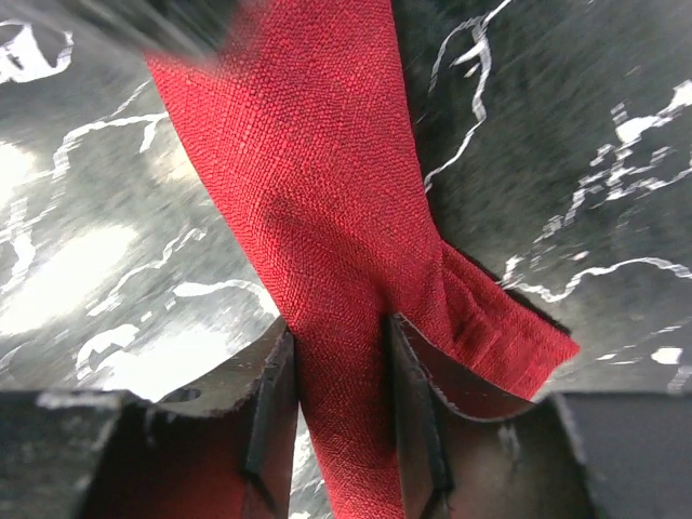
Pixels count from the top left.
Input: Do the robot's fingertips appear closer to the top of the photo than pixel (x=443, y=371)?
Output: yes
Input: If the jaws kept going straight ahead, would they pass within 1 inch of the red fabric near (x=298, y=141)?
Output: no
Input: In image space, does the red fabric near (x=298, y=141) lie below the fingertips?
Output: no
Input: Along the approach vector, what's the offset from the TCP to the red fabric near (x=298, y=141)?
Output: 0.5 inches
